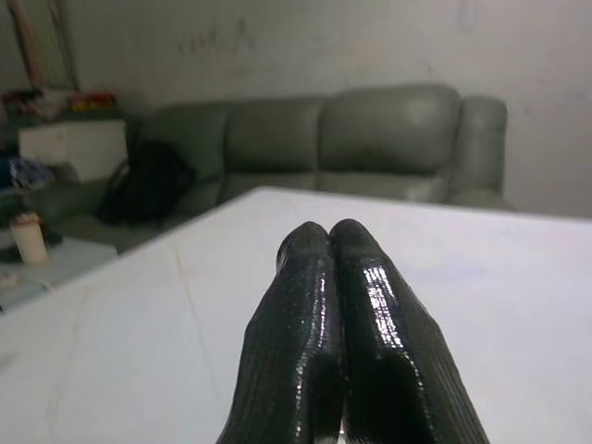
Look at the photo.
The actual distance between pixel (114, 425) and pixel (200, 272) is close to 0.222 m.
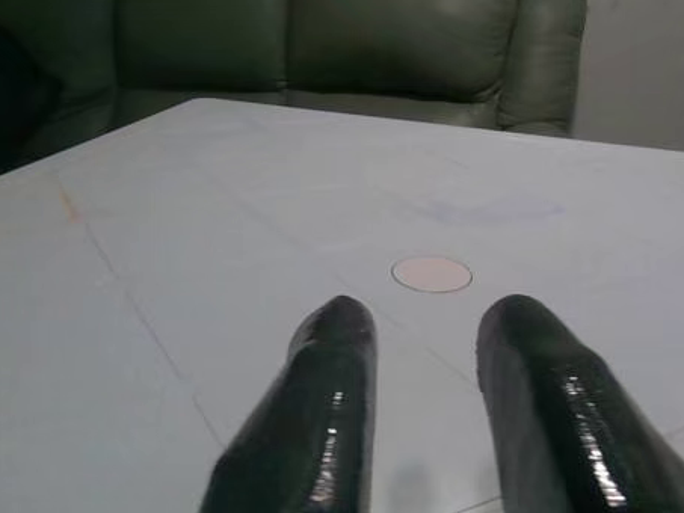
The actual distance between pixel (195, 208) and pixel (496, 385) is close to 0.392 m.
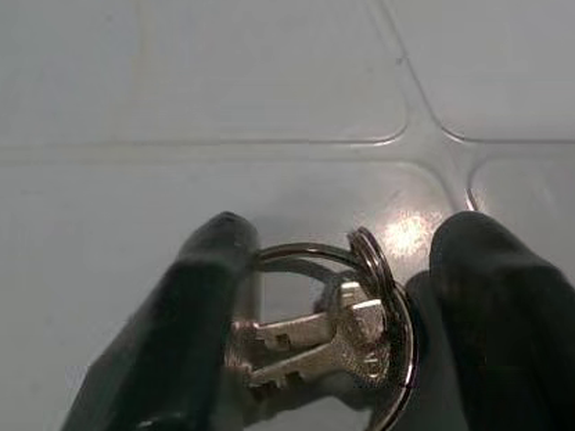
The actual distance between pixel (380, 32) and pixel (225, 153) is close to 0.055 m.
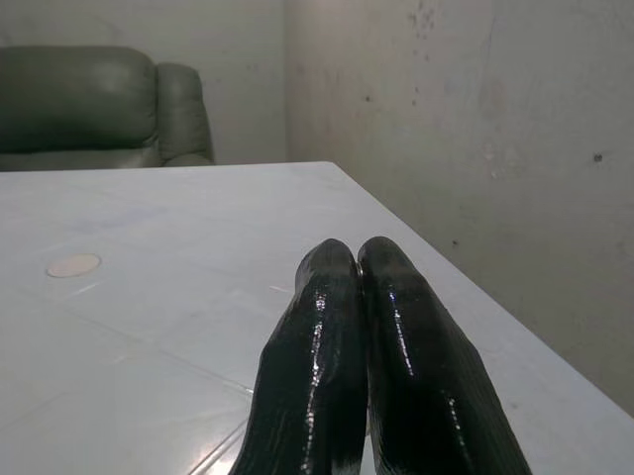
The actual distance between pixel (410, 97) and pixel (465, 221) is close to 0.283 m.
